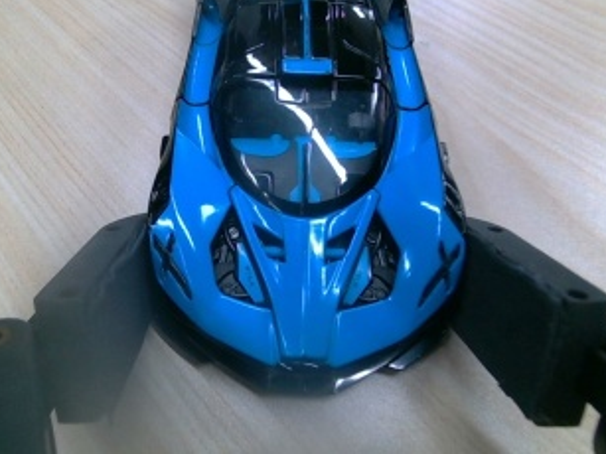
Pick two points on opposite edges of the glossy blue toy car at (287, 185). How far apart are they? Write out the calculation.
True size ≈ 5.9 cm
Edges: (154, 185), (454, 185)
Apparent size = 454 − 154 = 300 px
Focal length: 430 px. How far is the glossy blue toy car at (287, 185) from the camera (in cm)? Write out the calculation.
Distance = focal length × true size / apparent size = 430 × 5.9 / 300 = 8.5 cm
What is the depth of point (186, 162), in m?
0.084
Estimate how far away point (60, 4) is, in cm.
16.5
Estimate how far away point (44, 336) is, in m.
0.061
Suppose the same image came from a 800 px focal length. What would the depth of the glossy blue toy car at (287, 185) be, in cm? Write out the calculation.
Distance = focal length × true size / apparent size = 800 × 5.9 / 300 = 15.7 cm
